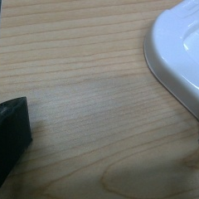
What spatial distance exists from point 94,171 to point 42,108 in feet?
0.15

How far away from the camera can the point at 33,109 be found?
0.11 metres

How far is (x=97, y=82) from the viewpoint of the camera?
0.11 metres

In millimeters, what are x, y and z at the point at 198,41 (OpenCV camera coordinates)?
(66, -39, 119)

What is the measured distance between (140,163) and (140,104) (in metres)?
0.03

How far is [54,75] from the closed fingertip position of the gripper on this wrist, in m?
0.04

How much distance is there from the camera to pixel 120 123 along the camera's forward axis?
0.10 m

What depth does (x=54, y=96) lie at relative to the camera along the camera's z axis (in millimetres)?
110

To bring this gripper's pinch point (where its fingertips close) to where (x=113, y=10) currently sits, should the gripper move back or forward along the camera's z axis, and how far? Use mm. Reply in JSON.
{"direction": "forward", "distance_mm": 28}

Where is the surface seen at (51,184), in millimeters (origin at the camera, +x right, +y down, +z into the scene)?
(-24, 43, 89)

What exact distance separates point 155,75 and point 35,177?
0.09 meters

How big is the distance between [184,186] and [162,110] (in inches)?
1.62

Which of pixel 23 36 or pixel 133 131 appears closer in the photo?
pixel 133 131

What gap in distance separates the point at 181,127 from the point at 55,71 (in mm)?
84

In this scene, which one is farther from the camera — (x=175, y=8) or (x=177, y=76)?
(x=175, y=8)

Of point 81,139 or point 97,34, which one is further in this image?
point 97,34

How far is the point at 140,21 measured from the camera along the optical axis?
0.14 meters

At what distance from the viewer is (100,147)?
0.10 metres

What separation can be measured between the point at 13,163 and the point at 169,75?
9.1 cm

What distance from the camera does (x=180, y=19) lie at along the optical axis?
0.12 m

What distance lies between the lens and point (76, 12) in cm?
14.0

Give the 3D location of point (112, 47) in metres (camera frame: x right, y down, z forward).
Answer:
(0.009, -0.036, 0.126)

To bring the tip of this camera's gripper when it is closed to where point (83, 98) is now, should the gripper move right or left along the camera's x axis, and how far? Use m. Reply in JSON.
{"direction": "left", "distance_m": 0.018}

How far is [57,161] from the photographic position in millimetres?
94

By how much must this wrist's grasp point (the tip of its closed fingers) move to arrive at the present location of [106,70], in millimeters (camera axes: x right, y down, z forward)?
(-4, -27, 4)
